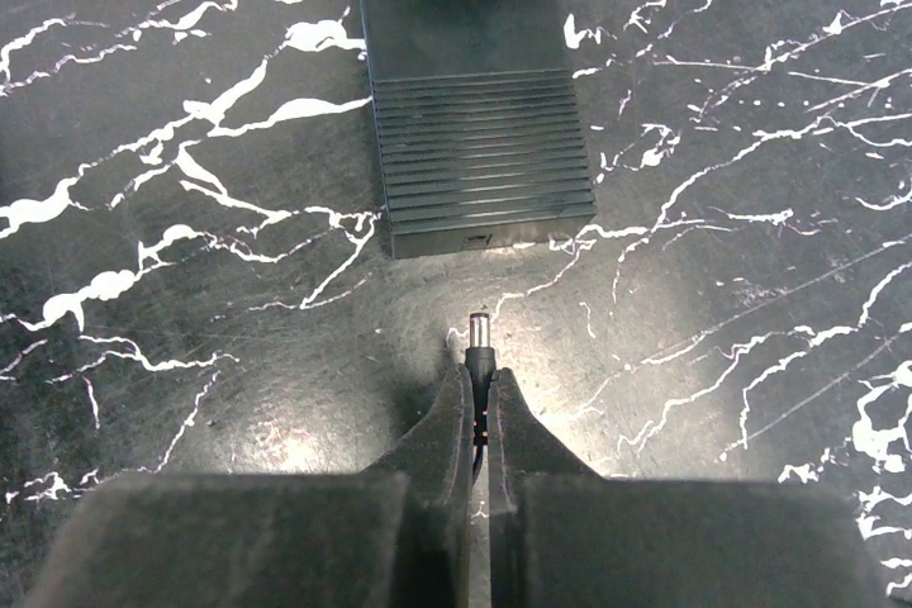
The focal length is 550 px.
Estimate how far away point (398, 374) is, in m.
0.185
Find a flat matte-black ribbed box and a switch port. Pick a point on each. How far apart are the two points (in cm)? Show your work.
Flat matte-black ribbed box: pixel (484, 152), depth ≈ 17.2 cm
Switch port: pixel (476, 240), depth ≈ 18.3 cm
Gap in the image plane ≈ 2.6 cm
Depth gap = 18.3 - 17.2 = 1.1 cm
Total distance = √(gap in the image plane² + depth gap²) = √(2.6² + 1.1²) = 2.8 cm
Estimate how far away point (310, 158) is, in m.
0.190
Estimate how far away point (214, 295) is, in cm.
18.0
